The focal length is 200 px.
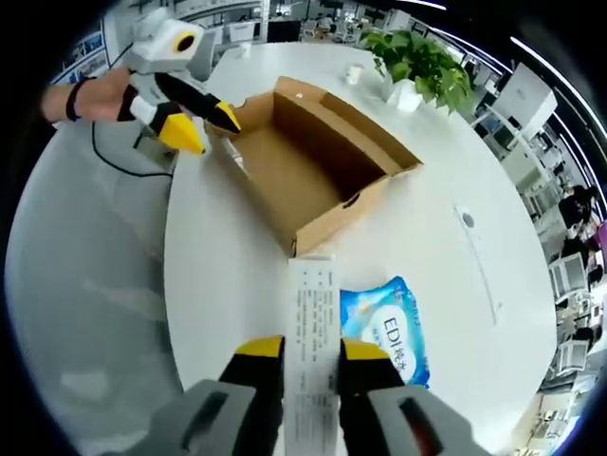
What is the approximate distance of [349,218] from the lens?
0.278 m

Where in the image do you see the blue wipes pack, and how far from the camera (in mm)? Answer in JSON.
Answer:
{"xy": [387, 325], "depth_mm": 214}

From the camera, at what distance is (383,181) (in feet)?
0.768

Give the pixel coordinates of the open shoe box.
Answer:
[326, 224]

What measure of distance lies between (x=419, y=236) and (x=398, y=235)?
4.5cm

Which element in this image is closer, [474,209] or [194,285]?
[194,285]

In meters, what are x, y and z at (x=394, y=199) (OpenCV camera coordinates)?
(0.148, -0.082, 0.337)

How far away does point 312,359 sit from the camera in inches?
3.32

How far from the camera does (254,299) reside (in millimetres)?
243

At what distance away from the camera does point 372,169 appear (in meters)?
0.256

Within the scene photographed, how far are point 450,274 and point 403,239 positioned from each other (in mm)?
116

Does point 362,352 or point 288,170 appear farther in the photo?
point 288,170

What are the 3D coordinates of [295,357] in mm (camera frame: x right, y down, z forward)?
(-8, 53, 84)

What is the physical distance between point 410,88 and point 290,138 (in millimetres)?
436

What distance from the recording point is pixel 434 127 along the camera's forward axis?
0.510 meters

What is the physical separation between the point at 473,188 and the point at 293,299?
1.926ft

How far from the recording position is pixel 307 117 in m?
0.292

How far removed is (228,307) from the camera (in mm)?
234

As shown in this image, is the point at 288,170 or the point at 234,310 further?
the point at 288,170

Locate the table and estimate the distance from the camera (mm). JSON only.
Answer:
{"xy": [218, 286], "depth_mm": 243}
